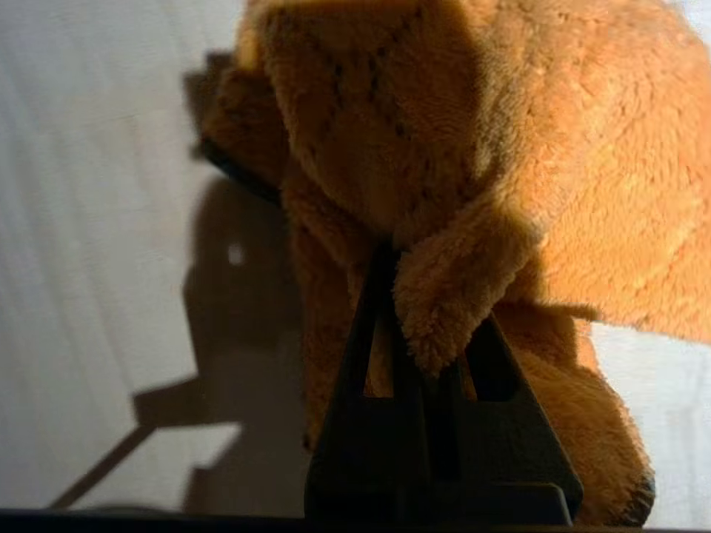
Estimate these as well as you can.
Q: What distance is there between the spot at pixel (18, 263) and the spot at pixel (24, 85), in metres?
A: 0.055 metres
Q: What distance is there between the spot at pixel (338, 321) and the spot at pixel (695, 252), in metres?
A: 0.091 metres
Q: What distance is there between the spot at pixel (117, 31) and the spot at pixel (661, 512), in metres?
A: 0.257 metres
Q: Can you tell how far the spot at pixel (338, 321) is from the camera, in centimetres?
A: 13.1 centimetres
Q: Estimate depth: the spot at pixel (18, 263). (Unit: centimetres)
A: 15.5 centimetres
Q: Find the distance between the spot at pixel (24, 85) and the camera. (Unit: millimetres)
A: 138 millimetres
